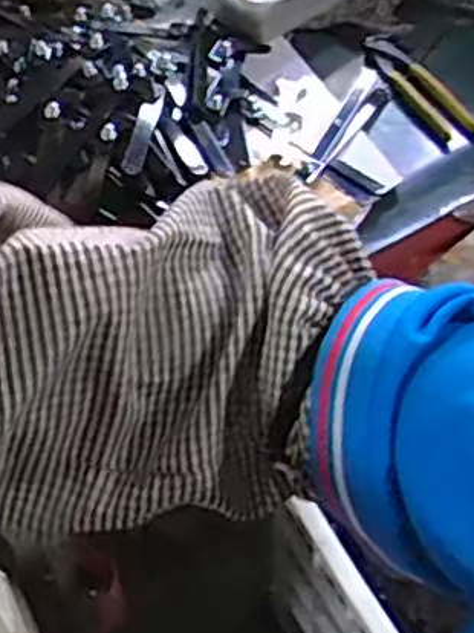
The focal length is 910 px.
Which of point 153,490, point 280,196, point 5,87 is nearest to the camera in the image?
point 153,490

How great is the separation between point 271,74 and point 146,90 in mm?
170

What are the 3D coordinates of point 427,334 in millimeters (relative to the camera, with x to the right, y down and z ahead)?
(63, 6, 308)

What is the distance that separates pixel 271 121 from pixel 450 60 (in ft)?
0.79

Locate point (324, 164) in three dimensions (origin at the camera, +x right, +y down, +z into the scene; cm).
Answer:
(9.2, -16.1, 96.2)

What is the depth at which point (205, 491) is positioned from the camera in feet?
1.06

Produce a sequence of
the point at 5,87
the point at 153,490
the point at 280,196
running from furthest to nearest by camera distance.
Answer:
the point at 5,87, the point at 280,196, the point at 153,490

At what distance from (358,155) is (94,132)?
0.29 m

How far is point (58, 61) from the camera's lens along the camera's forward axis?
3.423 feet

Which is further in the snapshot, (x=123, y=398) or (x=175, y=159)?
(x=175, y=159)

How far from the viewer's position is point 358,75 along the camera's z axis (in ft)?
3.63

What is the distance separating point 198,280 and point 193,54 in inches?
32.23

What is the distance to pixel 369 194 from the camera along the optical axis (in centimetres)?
95.3

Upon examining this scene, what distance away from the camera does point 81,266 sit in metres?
0.30

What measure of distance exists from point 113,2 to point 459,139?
1.581 feet

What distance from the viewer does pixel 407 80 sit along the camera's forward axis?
1092 mm

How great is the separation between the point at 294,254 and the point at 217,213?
39 mm

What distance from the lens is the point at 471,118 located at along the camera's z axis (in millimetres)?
1059

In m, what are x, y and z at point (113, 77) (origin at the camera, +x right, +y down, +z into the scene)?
(-0.139, -0.272, 1.015)

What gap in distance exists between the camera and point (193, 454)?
1.049 feet

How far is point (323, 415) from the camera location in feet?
1.05

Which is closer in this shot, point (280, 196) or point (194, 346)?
point (194, 346)
